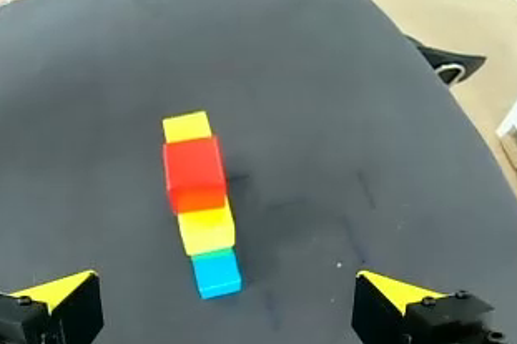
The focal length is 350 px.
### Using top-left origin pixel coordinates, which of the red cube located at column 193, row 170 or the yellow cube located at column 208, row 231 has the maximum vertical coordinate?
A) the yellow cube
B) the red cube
A

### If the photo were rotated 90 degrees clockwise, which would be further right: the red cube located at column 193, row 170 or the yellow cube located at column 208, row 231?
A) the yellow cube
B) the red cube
B

